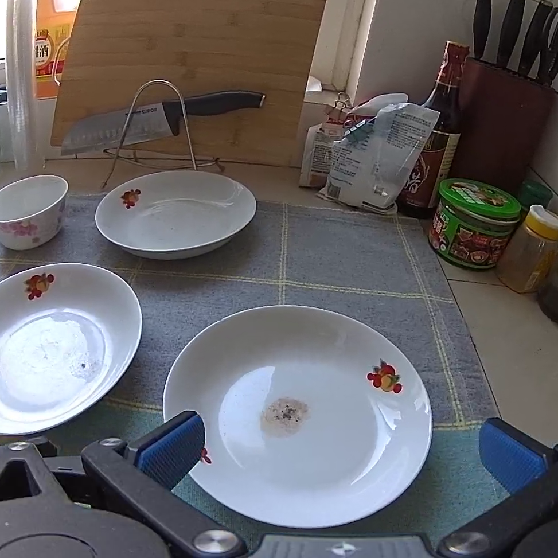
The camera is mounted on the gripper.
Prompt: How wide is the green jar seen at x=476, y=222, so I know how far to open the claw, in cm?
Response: roughly 9.8 centimetres

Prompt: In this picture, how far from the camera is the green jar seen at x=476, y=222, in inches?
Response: roughly 18.2 inches

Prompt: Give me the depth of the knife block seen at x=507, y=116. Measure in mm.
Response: roughly 484 millimetres

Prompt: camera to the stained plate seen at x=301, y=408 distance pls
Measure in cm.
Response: roughly 30.9 centimetres

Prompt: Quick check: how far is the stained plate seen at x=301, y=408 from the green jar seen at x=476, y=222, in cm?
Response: roughly 29.6 centimetres

